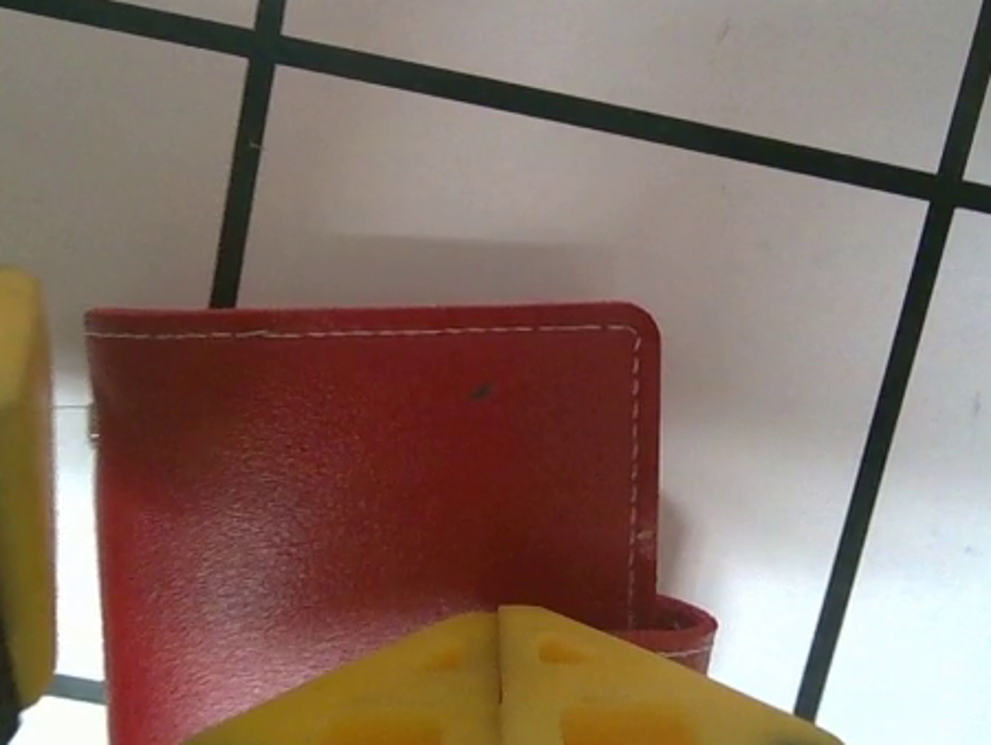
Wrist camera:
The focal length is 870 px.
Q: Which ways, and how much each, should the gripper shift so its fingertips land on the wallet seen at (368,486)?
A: 0.6 inches to the left / 0.2 inches up / 0.9 inches forward
